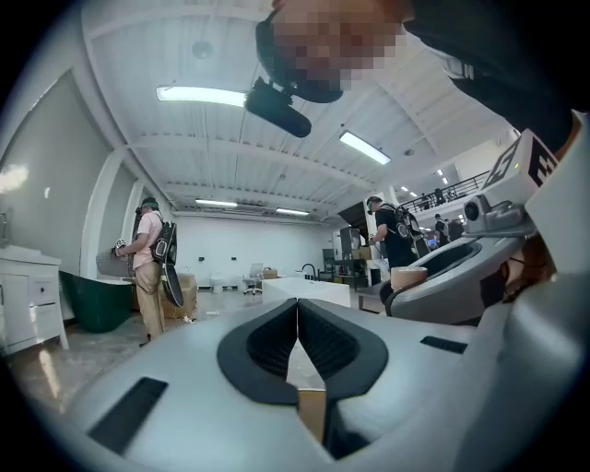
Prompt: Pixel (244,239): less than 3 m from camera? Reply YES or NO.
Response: NO.

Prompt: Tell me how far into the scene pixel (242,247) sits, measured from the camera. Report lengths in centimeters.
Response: 511.0 cm.

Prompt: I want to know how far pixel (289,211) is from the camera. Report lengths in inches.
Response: 194.6 in.

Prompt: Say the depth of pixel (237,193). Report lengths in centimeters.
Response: 399.0 cm.

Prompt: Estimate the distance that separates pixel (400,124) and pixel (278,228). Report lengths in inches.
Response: 195.8 in.

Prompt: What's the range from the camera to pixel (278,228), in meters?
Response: 5.640 m.

